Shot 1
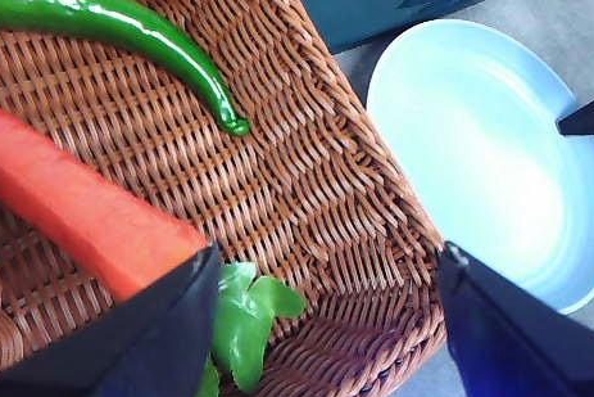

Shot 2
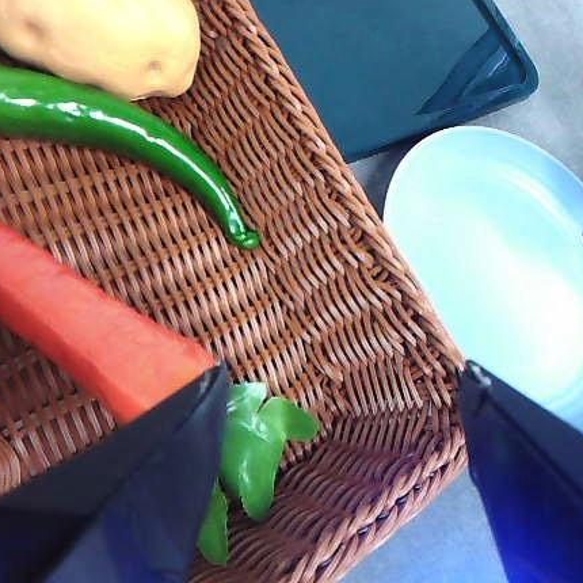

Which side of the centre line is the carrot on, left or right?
left
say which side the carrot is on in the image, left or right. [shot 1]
left
